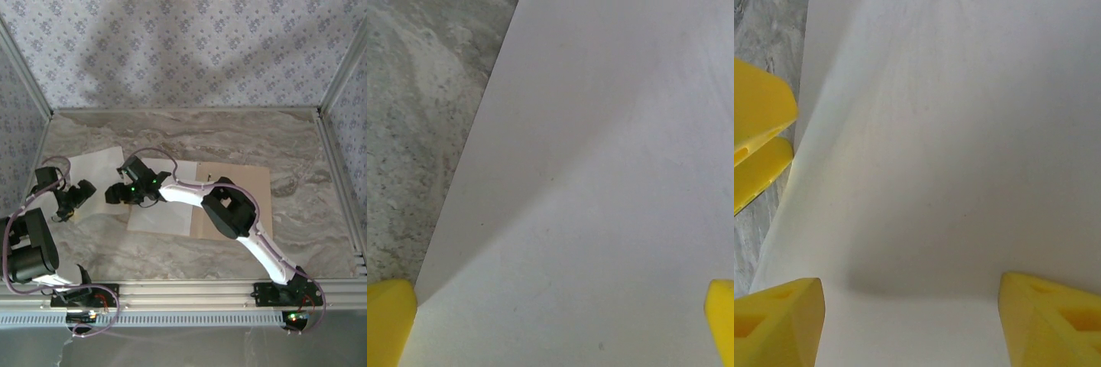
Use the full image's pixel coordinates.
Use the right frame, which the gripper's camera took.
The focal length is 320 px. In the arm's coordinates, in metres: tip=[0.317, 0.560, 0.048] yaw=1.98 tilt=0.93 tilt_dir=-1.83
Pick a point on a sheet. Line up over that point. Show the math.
Sheet: at (973, 135)
Spot straight below the gripper: (965, 275)
Gap right in the image ≈ 0.006 m
Gap up in the image ≈ 0.047 m
Image right, in the arm's axes = (cos(yaw), sin(yaw)) = (cos(1.98), sin(1.98)) = (-0.398, 0.917)
Image up, in the arm's axes = (-sin(yaw), cos(yaw)) = (-0.917, -0.398)
Move = gap right * image right + gap up * image up = 0.006 * (-0.398, 0.917) + 0.047 * (-0.917, -0.398) = (-0.045, -0.013) m
Goal = tip + move = (0.317, 0.560) + (-0.045, -0.013) = (0.272, 0.547) m
Distance to move = sqrt((-0.045)^2 + (-0.013)^2) = 0.047 m
Lined up before the move (within 0.02 m)? 0.047 >= 0.02, so no
